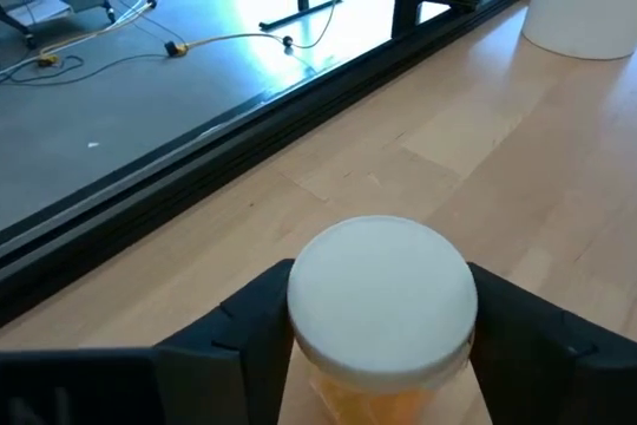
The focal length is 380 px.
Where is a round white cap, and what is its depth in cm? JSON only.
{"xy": [382, 300], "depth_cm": 9.0}
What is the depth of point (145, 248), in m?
0.184
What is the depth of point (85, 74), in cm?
201.8
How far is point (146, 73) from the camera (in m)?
2.031
